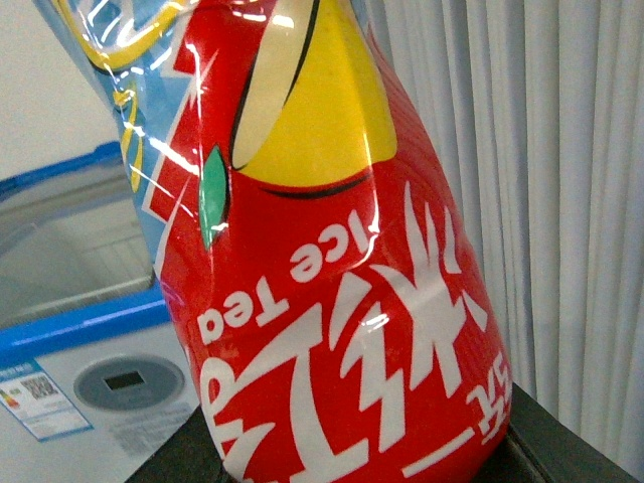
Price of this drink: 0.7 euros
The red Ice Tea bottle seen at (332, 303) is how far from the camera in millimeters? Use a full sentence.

The distance from the camera to the red Ice Tea bottle seen at (332, 303) is 60 millimeters.

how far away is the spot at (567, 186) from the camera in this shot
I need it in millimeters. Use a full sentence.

The spot at (567, 186) appears at a camera distance of 400 millimeters.

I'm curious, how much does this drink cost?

The drink costs 0.7 euros.

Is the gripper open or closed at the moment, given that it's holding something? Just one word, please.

Closed

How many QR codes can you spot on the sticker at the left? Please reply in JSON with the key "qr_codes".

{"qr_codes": 1}

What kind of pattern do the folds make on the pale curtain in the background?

The folds make vertical pleats running down the curtain.

